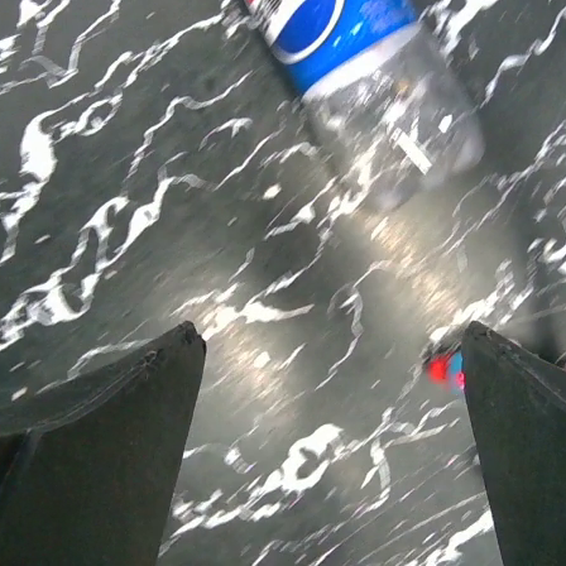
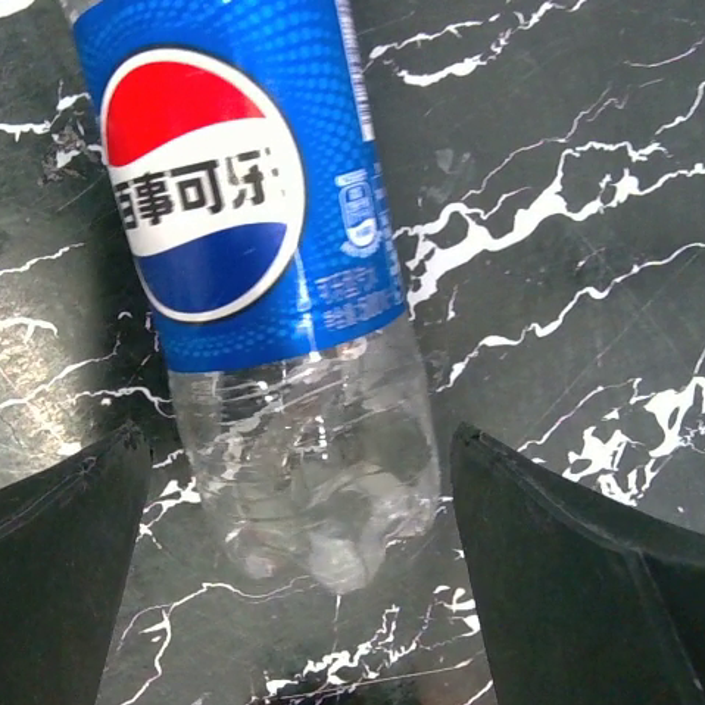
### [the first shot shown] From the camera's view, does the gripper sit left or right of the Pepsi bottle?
Left

